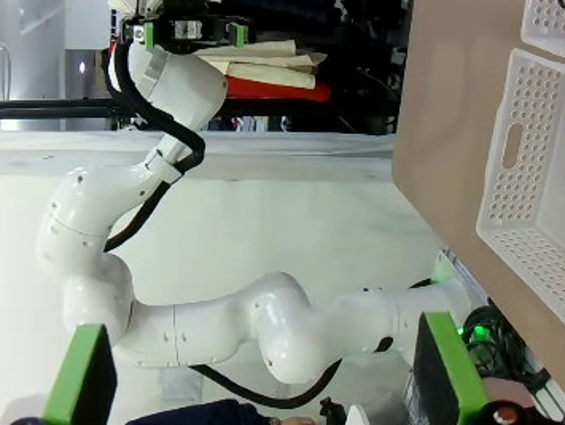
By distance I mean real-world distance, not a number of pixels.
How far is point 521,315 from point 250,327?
0.46 meters

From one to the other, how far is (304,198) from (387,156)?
1.808 feet

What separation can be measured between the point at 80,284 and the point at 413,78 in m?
0.63

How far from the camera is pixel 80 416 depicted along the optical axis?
11.1 centimetres

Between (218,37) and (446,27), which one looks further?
(446,27)

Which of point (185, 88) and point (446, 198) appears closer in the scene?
point (185, 88)

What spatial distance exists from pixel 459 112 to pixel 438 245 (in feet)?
4.97

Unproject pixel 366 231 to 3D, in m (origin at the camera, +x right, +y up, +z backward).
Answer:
(0.315, -0.073, -2.147)

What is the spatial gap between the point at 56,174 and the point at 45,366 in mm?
790

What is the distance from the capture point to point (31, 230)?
72.84 inches

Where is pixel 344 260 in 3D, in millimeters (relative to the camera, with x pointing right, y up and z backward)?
(234, -181, -2171)

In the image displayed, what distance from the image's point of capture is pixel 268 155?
2252 mm

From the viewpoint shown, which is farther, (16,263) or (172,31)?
(16,263)

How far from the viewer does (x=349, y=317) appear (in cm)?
97.9

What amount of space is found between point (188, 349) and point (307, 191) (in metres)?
1.18

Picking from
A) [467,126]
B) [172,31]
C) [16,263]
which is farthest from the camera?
[16,263]

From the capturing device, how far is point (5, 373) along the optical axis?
2064mm

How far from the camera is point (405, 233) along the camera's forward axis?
2189 mm

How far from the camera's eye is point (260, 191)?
2.00 meters

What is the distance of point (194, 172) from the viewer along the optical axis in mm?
1965

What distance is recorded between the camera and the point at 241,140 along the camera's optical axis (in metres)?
2.44

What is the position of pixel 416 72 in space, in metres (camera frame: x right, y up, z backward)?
(0.229, 0.235, -0.949)

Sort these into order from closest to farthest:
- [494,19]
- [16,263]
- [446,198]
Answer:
[494,19]
[446,198]
[16,263]
